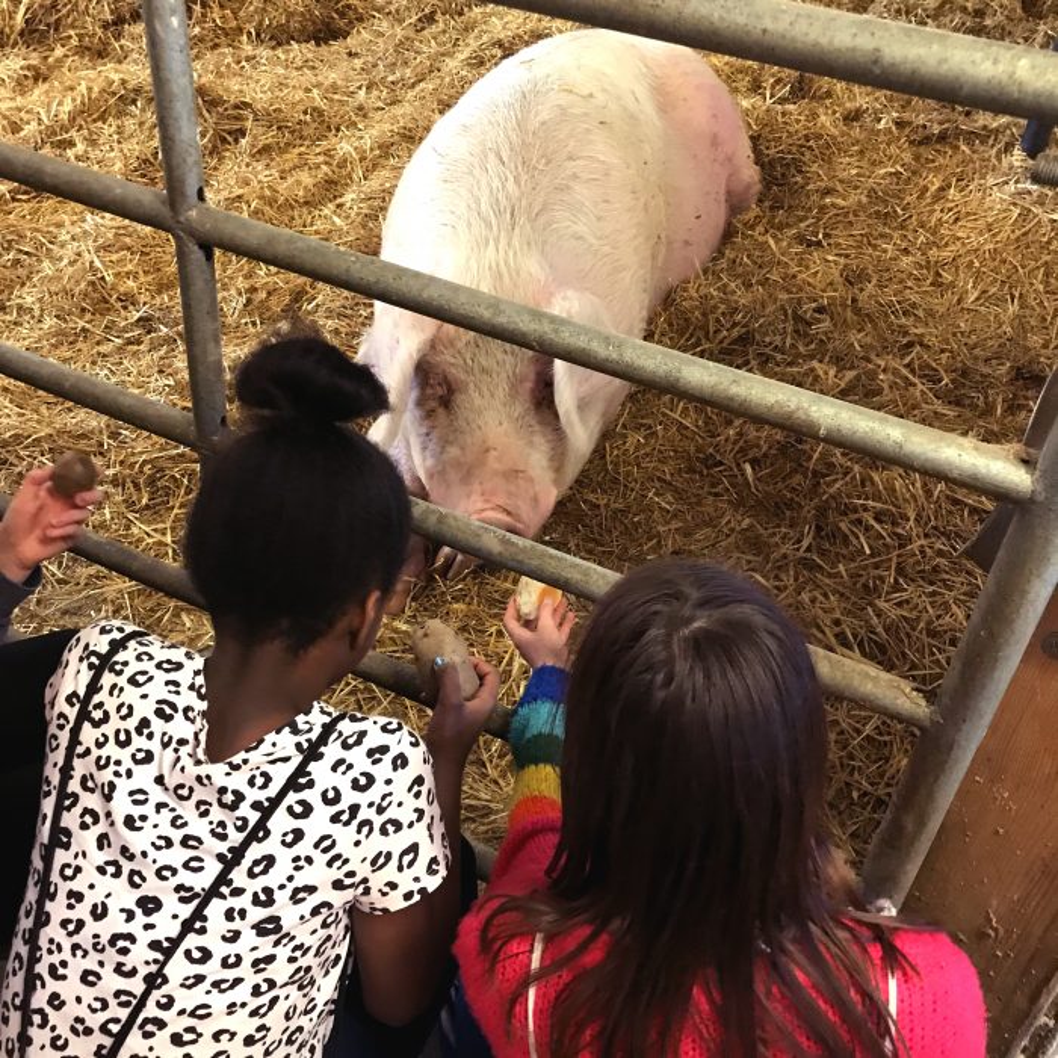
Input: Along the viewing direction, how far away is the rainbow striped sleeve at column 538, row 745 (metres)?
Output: 1.566 metres
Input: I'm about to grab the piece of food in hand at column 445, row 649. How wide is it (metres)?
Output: 0.058 metres
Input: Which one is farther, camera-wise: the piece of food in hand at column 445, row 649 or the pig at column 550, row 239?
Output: the pig
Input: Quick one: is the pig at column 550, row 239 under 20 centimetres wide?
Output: no
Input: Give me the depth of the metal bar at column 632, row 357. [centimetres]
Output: 142.6 centimetres
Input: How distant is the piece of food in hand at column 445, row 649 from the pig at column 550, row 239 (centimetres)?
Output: 108.9 centimetres
